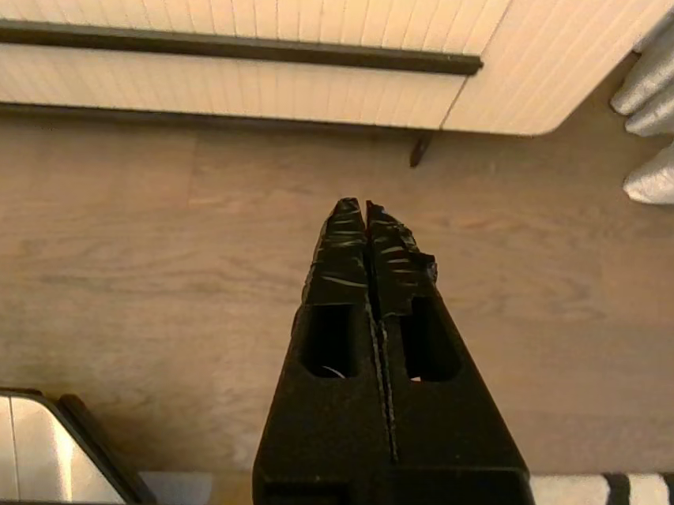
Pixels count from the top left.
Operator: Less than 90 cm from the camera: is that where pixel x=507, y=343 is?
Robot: Yes.
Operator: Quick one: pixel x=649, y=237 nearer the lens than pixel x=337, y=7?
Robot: No.
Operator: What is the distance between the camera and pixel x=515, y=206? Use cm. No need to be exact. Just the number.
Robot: 79
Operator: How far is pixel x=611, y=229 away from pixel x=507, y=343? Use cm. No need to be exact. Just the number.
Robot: 25
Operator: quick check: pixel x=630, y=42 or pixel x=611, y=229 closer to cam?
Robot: pixel x=630, y=42
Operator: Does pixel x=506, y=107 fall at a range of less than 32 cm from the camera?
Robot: No.
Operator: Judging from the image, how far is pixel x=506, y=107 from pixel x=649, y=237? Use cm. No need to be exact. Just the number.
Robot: 35
